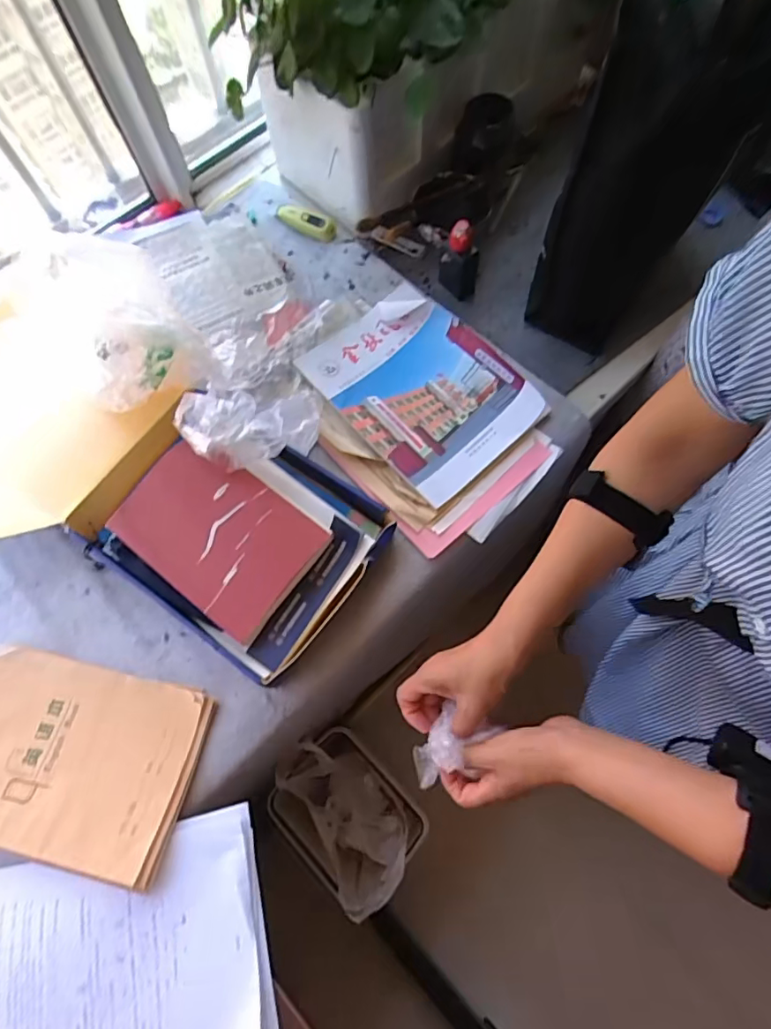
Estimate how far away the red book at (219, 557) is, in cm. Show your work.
Opposite edges: (143, 477), (291, 593)
Real size ≈ 20.8 cm
Size in pixels = sqrt((291 - 143)^2 + (593 - 477)^2) = 188 px
Focal length ≈ 530 px
Depth = focal length * real size / size in pixels = 530 * 20.8 / 188 = 58.6 cm
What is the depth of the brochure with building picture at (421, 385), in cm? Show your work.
Opposite edges: (352, 322), (485, 471)
Real size ≈ 25.9 cm
Size in pixels = sqrt((485 - 352)^2 + (471 - 322)^2) = 200 px
Depth = focal length * real size / size in pixels = 530 * 25.9 / 200 = 68.6 cm
